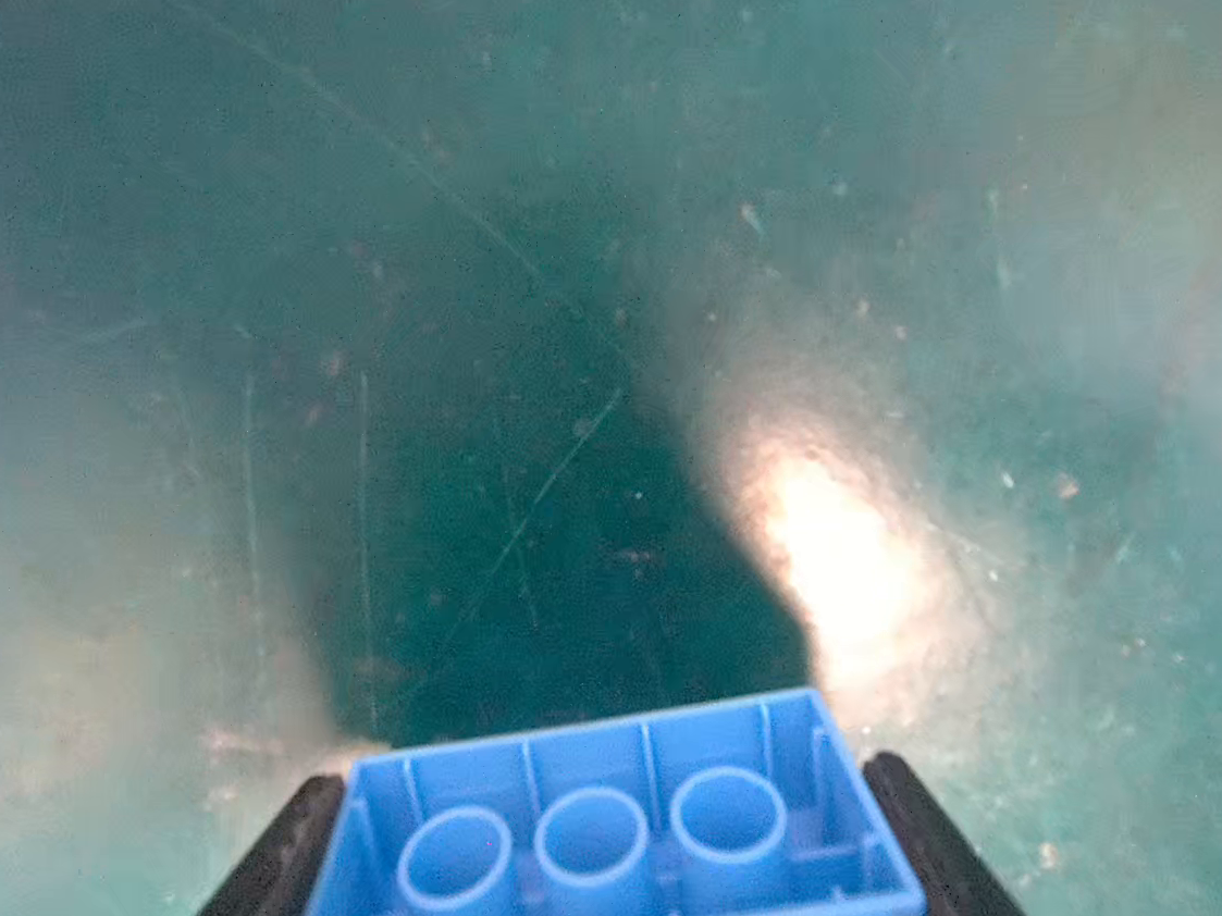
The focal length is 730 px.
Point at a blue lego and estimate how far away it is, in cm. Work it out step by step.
Pixel: (491, 867)
Edges: (335, 829), (888, 829)
Size in the image = 888 - 335 = 553 px
Real size: about 5.7 cm
Distance = focal length * real size / size in the image = 730 * 5.7 / 553 = 7.5 cm
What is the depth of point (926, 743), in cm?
11.1
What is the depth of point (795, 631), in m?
0.106
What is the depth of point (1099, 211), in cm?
9.5
